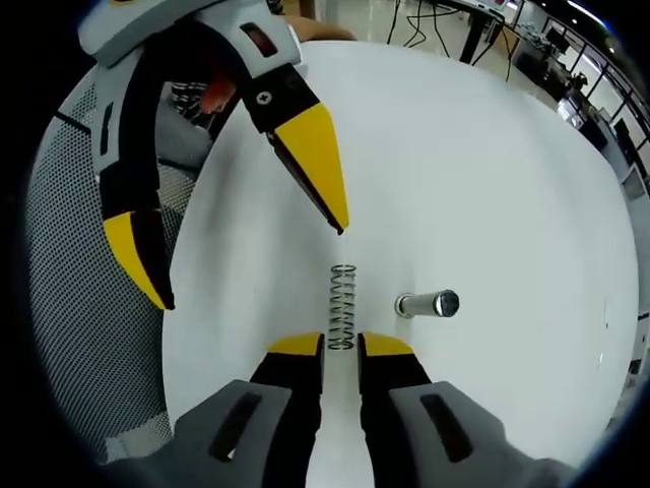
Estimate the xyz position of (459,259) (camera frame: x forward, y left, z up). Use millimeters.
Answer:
(137, -91, -13)

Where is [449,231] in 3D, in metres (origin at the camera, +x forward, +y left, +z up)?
(0.144, -0.086, 0.008)

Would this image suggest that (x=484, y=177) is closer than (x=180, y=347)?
No

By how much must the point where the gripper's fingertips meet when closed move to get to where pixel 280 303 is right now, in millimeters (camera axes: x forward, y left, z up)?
(5, 38, 22)

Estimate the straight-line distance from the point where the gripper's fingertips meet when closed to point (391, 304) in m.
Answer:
0.039

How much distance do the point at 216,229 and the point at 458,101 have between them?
1.010 feet

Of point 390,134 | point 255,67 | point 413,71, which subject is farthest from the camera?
point 413,71

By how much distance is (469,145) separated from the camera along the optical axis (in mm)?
172

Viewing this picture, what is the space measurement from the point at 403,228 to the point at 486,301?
0.282 ft

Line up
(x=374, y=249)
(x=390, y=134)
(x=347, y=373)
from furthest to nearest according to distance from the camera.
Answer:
(x=390, y=134) > (x=374, y=249) > (x=347, y=373)

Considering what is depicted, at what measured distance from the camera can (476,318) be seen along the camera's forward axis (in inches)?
4.81

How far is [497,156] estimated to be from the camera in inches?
6.68

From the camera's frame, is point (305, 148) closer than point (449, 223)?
Yes

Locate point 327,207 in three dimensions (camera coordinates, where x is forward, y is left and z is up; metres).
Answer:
(0.083, 0.002, 0.013)

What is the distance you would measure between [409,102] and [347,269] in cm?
19.8

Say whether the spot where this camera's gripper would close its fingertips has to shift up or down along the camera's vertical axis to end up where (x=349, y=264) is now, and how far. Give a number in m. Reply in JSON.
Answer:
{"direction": "up", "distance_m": 0.047}

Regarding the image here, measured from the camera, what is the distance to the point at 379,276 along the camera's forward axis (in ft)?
0.443

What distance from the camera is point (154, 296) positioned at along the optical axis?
0.068 meters

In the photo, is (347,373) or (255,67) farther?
(347,373)

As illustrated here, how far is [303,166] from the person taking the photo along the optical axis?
7.4 cm

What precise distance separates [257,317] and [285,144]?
0.107 metres

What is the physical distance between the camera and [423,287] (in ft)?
0.432

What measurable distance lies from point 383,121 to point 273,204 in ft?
0.426

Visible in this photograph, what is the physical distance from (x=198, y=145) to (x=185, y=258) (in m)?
0.116

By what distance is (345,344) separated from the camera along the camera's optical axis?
11.6cm

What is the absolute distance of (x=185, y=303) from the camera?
13.0cm

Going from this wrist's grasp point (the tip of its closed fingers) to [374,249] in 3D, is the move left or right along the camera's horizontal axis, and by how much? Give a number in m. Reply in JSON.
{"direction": "right", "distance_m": 0.023}
